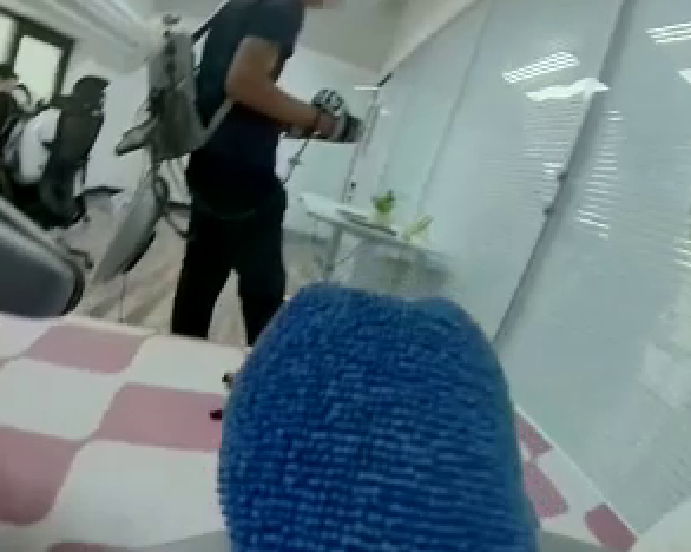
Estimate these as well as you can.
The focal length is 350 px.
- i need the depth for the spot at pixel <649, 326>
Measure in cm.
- About 56.6 centimetres
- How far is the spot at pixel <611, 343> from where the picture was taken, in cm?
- About 64.6 centimetres
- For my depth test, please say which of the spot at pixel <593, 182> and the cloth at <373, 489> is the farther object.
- The spot at pixel <593, 182>
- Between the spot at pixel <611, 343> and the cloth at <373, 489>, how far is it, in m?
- About 0.838 metres
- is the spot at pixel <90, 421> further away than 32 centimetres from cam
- Nope
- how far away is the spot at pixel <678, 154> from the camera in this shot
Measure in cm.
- About 58.3 centimetres
